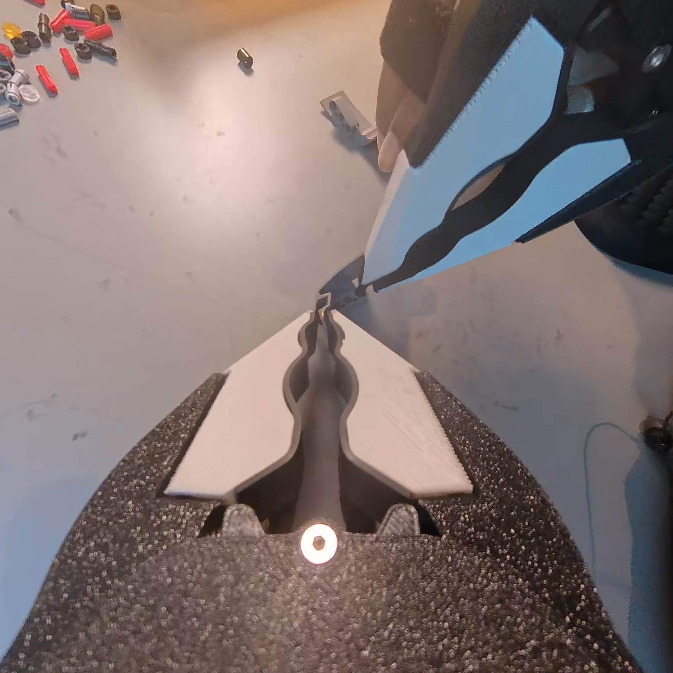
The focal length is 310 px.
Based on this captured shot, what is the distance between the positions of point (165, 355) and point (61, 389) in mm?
42

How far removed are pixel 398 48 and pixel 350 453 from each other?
0.425ft

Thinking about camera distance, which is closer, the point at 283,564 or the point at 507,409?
the point at 283,564

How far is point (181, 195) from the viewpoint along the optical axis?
0.573 feet

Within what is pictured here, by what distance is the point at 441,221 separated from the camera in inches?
4.79

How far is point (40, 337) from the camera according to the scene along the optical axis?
13.4 cm

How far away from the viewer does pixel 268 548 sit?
0.163 ft

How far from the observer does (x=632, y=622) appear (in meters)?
0.16

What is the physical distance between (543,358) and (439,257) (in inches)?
4.80

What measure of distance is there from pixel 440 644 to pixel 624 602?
0.694ft

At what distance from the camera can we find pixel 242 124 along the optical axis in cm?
20.2

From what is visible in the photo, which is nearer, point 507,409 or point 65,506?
point 65,506

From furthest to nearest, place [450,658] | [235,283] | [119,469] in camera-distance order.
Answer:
[235,283] > [119,469] > [450,658]

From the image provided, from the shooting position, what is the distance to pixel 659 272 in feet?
0.88

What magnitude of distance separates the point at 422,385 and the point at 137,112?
222mm

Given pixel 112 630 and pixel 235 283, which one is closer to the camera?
pixel 112 630

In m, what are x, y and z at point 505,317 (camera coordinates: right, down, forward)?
(0.111, -0.012, 0.208)

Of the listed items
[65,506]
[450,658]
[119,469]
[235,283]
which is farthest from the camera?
[235,283]

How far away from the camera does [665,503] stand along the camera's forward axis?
0.19 metres

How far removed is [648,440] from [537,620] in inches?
9.27

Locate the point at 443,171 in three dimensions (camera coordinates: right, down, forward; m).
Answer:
(0.035, -0.054, 0.106)

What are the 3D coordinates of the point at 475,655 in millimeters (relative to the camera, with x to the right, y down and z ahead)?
(18, 42, 40)

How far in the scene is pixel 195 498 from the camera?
0.06 metres
